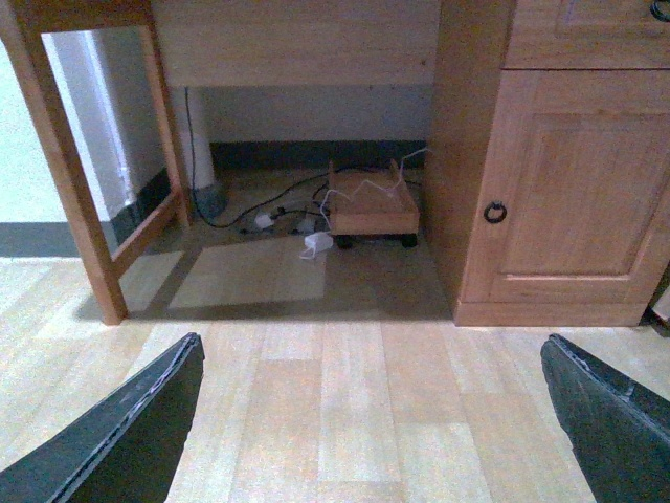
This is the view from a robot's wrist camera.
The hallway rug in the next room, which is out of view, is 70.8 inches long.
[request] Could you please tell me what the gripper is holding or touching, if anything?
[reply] Nothing; it's empty.
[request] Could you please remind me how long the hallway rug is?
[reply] 70.8 inches
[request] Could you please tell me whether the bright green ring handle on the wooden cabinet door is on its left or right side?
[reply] The ring handle is on the left side of the door, but it's dark, not bright green.
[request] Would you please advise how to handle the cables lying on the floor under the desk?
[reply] Lift them gently, without yanking or snagging.
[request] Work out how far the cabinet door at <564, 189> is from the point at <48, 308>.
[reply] About 1158 mm, straight-line.
